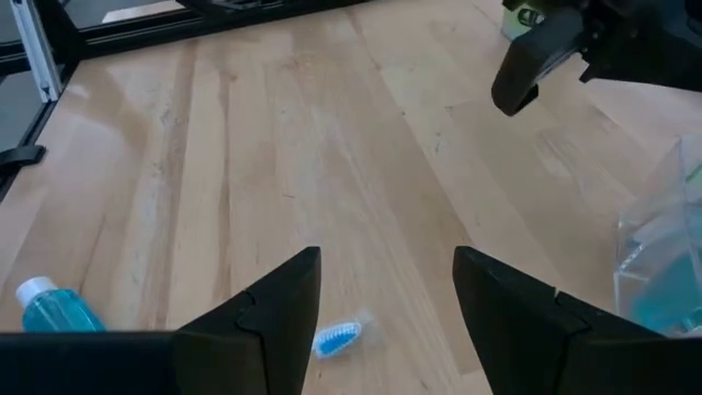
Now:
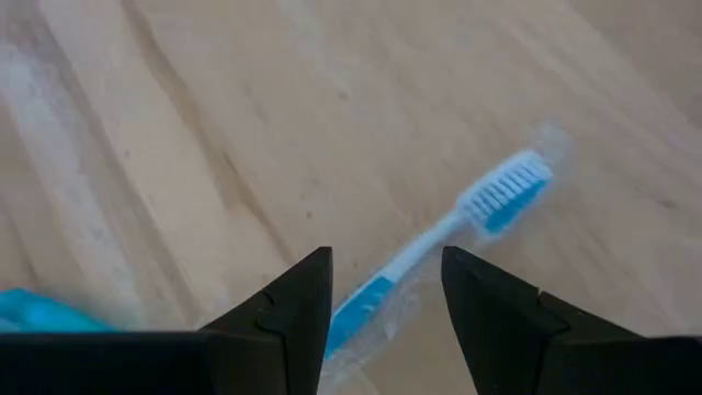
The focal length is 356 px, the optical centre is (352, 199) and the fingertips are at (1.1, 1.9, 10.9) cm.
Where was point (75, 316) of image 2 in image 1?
[92, 318]
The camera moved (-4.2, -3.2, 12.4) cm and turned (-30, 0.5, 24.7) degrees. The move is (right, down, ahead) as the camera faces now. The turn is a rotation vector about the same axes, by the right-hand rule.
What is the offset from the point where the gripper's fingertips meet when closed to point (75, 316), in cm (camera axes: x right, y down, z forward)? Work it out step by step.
Same point in image 1: (92, 318)
Lens distortion: small
With the camera's turn undone = (92, 318) rotated by (30, -0.5, -24.7) degrees = (143, 222)
Parallax in y = 222 - 316 = -94 px
Pixels from centre = 222 - 199 = 23 px
Depth = (focal length · move down - pixels from centre · move ahead) / parallax = (356 · (-3.2) - 23 · 12.4) / (-94) = (-1139.2 - 285.2) / (-94) = -1424.4 / (-94) = 15.2 cm
Right of the camera ≈ -12.1 cm
Down from the camera ≈ 5.1 cm
Offset = (right, down, depth) - fingertips = (-12.1, 5.1, 15.2) - (1.1, 1.9, 10.9) = (-13.2, 3.2, 4.3) cm
Would closing now pinch that exact spot? no
